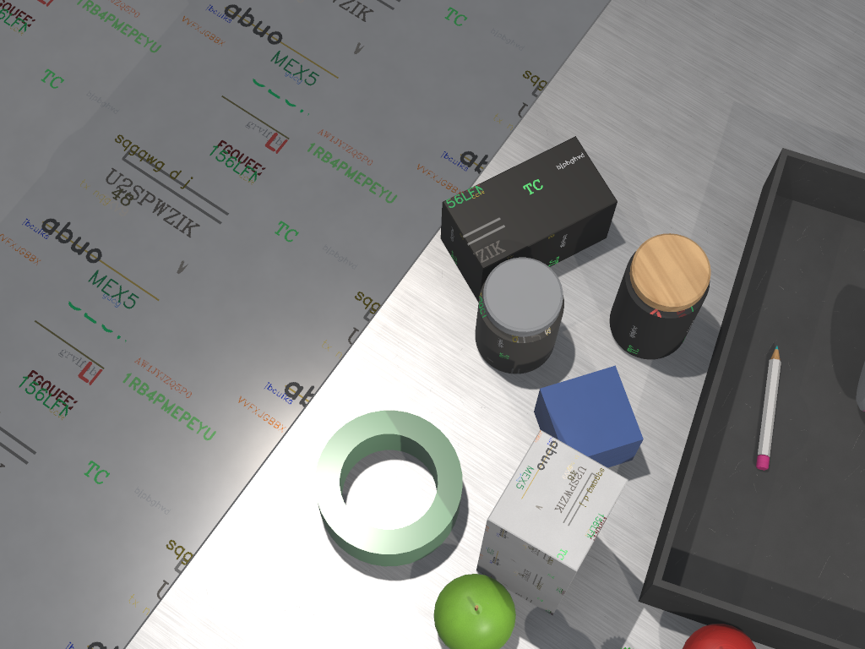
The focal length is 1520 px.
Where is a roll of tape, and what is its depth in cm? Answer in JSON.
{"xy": [388, 438], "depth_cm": 119.6}
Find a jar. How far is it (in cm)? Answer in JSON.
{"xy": [660, 296], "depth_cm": 114.4}
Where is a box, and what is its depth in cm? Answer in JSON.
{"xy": [547, 520], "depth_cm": 102.4}
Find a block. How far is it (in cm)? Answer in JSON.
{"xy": [591, 417], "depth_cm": 117.6}
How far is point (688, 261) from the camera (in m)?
1.154
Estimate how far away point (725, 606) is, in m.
1.115
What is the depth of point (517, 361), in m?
1.216
